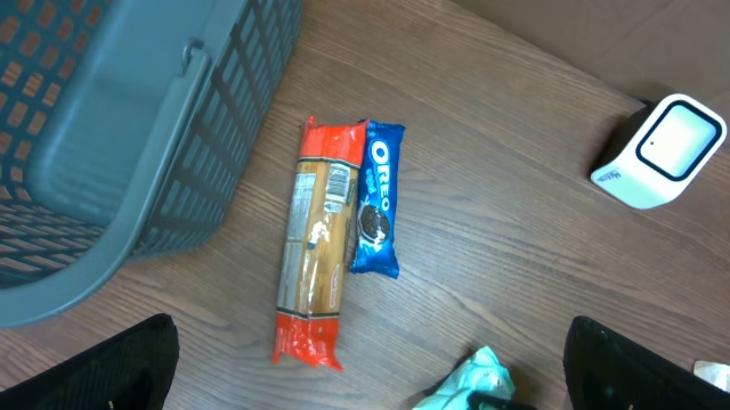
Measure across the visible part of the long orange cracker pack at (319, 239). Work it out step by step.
Actual span ≈ 27.1 cm
Endpoints: (306, 363), (331, 127)
Span in the image = √((331 − 306)² + (363 − 127)²) = 237 px
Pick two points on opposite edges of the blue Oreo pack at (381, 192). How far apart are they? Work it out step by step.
Actual span ≈ 18.2 cm
Endpoints: (375, 271), (387, 124)
Span in the image = √((387 − 375)² + (271 − 124)²) = 147 px
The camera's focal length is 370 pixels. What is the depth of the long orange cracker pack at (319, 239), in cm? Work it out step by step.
Depth = focal length × actual span / span in the image = 370 × 27.1 / 237 = 42.3 cm
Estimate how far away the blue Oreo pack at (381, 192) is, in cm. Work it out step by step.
Depth = focal length × actual span / span in the image = 370 × 18.2 / 147 = 45.8 cm
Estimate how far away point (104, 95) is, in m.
0.464
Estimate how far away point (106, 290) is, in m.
0.443
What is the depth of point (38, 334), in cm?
43.1
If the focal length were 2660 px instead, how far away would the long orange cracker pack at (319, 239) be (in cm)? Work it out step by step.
Depth = focal length × actual span / span in the image = 2660 × 27.1 / 237 = 304.2 cm
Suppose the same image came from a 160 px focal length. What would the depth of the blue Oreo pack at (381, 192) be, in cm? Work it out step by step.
Depth = focal length × actual span / span in the image = 160 × 18.2 / 147 = 19.8 cm
